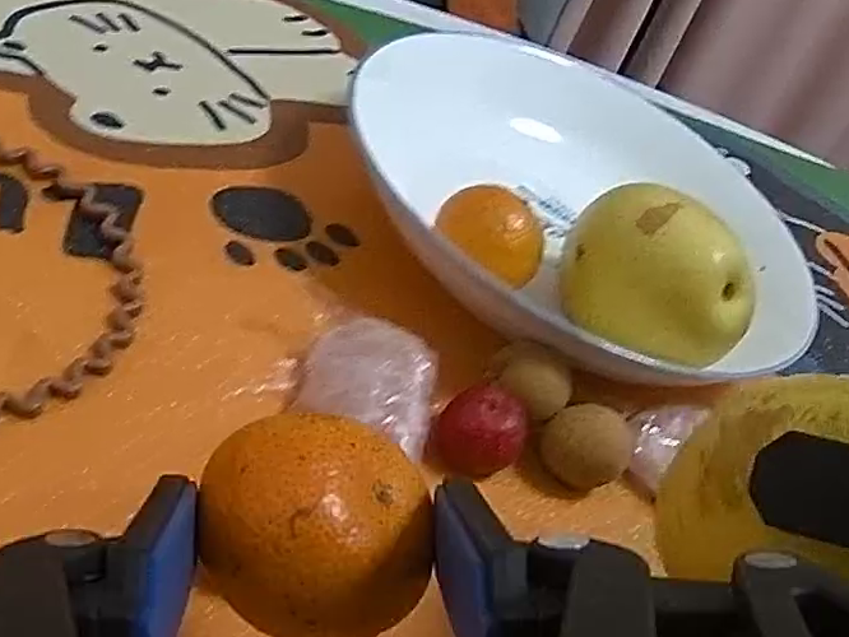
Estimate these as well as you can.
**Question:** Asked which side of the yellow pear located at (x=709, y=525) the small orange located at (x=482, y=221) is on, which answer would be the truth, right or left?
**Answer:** left

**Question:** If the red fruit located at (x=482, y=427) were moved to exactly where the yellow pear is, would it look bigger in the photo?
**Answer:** yes

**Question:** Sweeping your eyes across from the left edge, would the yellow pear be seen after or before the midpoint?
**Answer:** after

